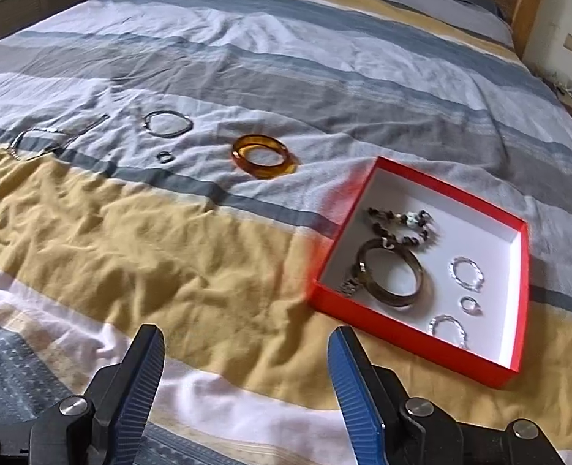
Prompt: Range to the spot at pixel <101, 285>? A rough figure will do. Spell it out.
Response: two hundred eighty-nine millimetres

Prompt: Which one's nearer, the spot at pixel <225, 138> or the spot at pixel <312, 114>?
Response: the spot at pixel <225, 138>

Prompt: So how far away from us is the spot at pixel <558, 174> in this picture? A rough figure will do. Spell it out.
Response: five hundred sixty-two millimetres

